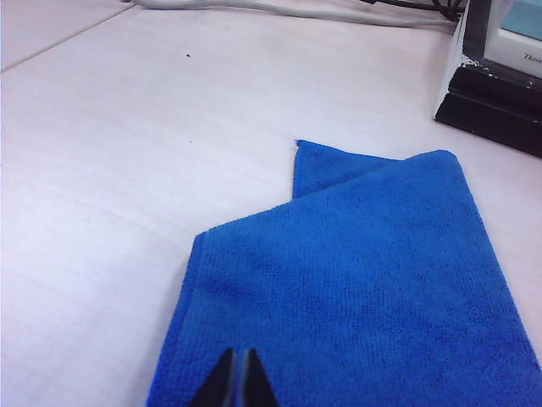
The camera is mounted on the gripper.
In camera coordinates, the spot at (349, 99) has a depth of 34 centimetres.
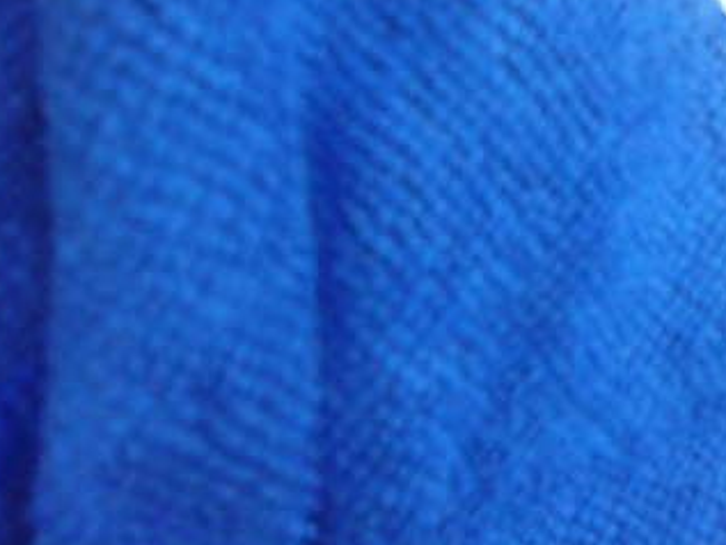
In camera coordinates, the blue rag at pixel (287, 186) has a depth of 8 centimetres.
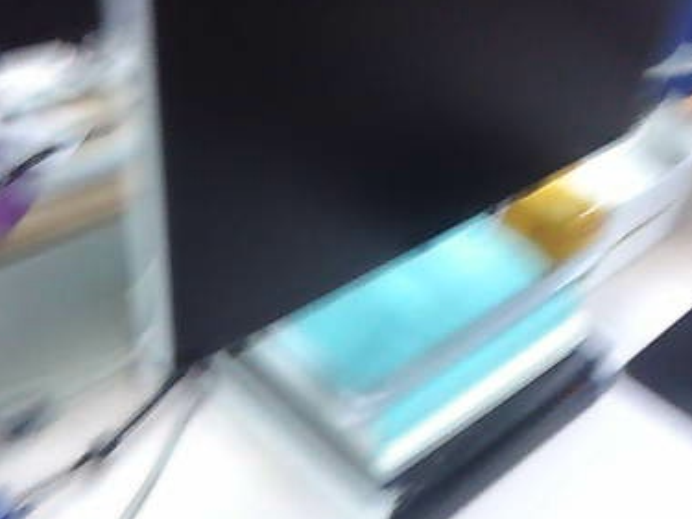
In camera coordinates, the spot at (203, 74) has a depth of 37 centimetres.
